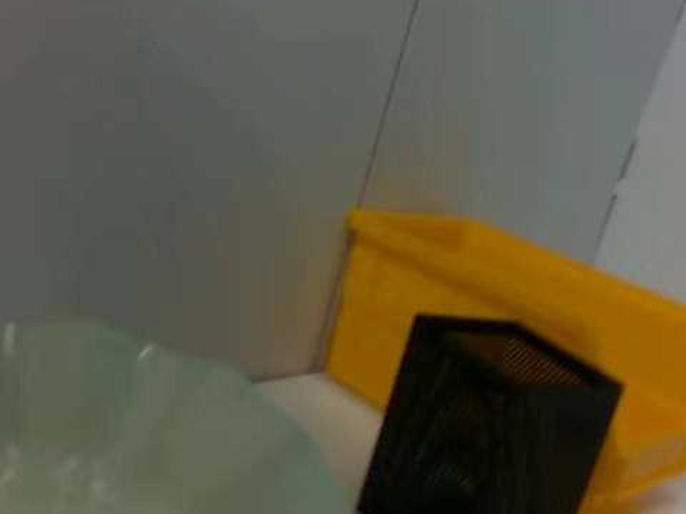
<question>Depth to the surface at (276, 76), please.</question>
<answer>roughly 478mm</answer>
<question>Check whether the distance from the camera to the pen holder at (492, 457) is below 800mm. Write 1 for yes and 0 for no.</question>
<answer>1</answer>
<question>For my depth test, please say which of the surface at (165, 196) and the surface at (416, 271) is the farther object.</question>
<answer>the surface at (416, 271)</answer>
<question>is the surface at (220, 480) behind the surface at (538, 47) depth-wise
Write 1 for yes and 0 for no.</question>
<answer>0</answer>
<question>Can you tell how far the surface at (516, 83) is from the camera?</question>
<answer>roughly 669mm</answer>
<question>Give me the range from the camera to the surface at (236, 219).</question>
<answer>roughly 495mm</answer>
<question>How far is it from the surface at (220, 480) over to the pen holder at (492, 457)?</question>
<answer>roughly 119mm</answer>
